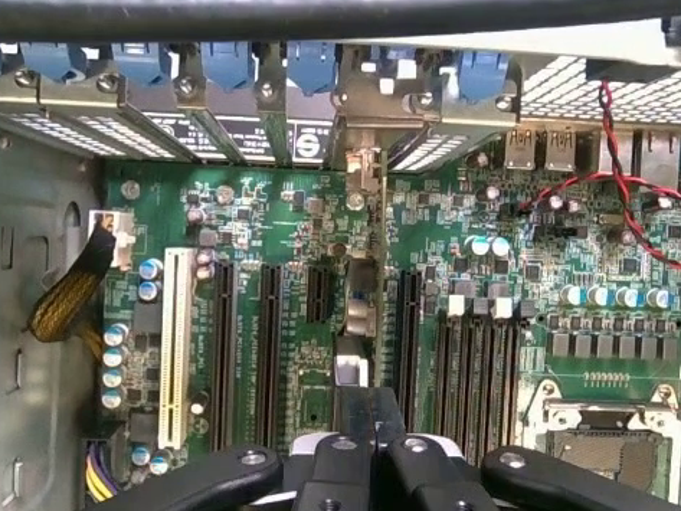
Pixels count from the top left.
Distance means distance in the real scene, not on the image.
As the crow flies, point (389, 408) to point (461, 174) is 14.5 cm.
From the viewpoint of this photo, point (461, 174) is 25.8 cm away.
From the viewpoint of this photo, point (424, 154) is 19.6 cm away.
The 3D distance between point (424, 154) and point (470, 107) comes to 5.1 cm.
